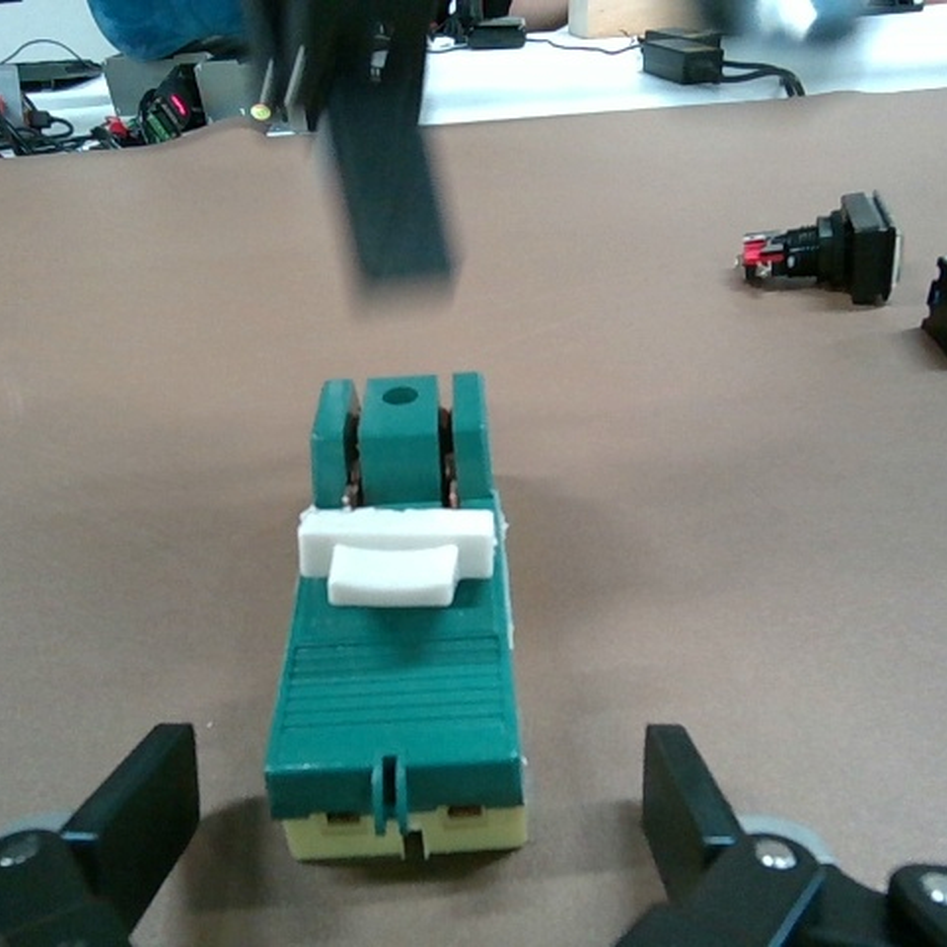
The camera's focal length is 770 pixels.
How far is it from the white lever at [393, 553] over to the load switch at [397, 652] in centimeters? Format: JSON

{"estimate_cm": 2.1}

At what distance from the camera does the load switch appear in centimeters? Format: JSON

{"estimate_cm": 14.3}

Tell me the actual length of the white lever. Use centimeters. Format: JSON

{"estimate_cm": 4.0}

